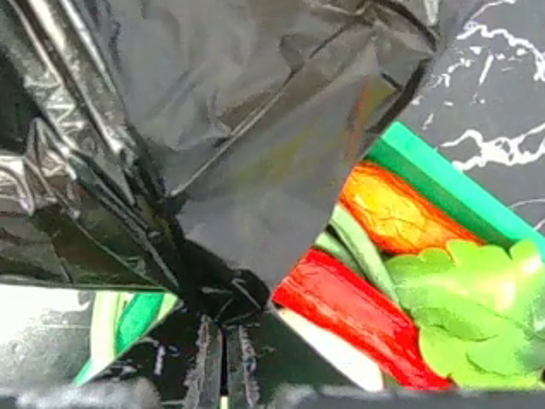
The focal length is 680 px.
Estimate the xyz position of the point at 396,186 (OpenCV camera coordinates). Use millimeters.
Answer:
(59, -9, 328)

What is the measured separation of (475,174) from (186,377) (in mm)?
339

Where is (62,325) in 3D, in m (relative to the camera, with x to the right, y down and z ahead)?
(-0.106, 0.061, 0.334)

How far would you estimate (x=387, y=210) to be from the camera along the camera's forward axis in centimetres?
32.4

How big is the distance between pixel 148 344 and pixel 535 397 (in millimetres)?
68

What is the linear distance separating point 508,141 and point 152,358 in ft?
1.15

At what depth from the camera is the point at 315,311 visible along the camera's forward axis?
1.006ft

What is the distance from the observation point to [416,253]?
32.8 centimetres

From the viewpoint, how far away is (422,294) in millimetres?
330

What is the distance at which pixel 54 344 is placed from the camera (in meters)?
0.33

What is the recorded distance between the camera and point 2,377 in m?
0.33

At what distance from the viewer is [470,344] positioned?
1.025 feet

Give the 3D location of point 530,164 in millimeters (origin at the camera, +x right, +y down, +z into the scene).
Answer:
(152, -24, 405)

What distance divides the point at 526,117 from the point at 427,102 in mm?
65

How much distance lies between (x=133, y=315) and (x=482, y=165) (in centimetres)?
22.6

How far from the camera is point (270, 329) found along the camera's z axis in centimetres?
10.2

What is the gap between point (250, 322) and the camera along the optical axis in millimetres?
105
